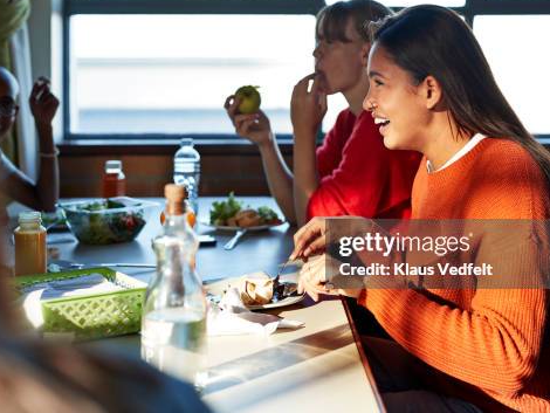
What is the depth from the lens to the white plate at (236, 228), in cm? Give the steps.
Edges: (200, 225), (284, 223)
Real span across the view ≈ 21.8 cm
Span in pixels = √((284 − 200)² + (225 − 223)²) = 84 px
Focal length ≈ 950 px
Depth = focal length × real span ÷ span in pixels = 950 × 21.8 ÷ 84 = 246.5 cm
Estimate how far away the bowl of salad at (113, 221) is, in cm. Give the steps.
Edges: (63, 213), (154, 205)
Real span across the view ≈ 21.0 cm
Span in pixels = √((154 − 63)² + (213 − 205)²) = 91 px
Depth = focal length × real span ÷ span in pixels = 950 × 21.0 ÷ 91 = 219.2 cm
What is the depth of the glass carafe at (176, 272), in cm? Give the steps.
Edges: (183, 186), (171, 375)
Real span across the view ≈ 21.3 cm
Span in pixels = √((183 − 171)² + (375 − 186)²) = 189 px
Depth = focal length × real span ÷ span in pixels = 950 × 21.3 ÷ 189 = 107.1 cm
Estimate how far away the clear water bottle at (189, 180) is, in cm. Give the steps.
Edges: (191, 138), (191, 209)
Real span across the view ≈ 25.3 cm
Span in pixels = 209 − 138 = 71 px
Depth = focal length × real span ÷ span in pixels = 950 × 25.3 ÷ 71 = 338.5 cm
